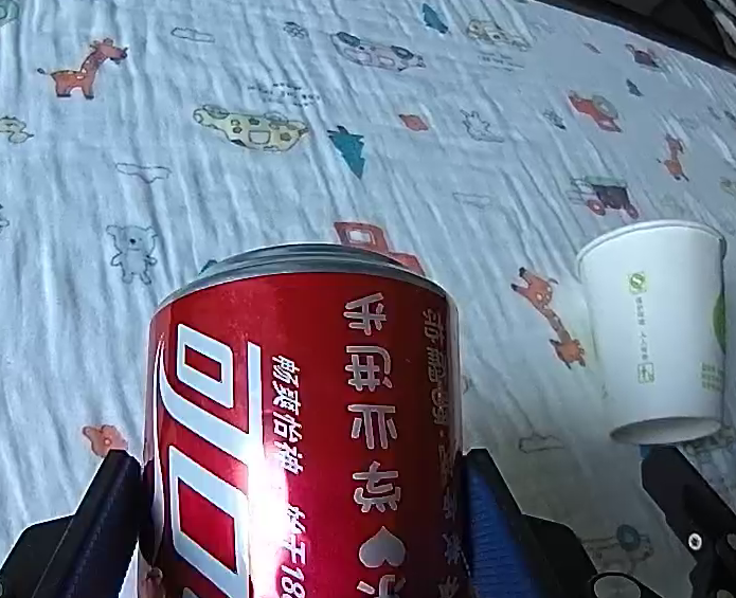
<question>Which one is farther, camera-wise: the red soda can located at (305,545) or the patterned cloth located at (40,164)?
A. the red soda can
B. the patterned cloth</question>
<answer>B.</answer>
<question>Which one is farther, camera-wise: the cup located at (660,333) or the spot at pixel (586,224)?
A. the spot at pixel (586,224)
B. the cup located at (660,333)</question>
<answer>A.</answer>
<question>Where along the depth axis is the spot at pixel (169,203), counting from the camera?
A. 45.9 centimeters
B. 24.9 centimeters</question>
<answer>B.</answer>
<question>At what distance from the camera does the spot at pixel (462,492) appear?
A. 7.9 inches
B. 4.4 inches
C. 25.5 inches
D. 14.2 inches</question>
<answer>B.</answer>
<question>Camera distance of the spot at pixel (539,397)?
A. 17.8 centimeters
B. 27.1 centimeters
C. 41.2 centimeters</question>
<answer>B.</answer>
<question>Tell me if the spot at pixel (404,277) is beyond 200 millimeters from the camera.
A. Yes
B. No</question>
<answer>B.</answer>
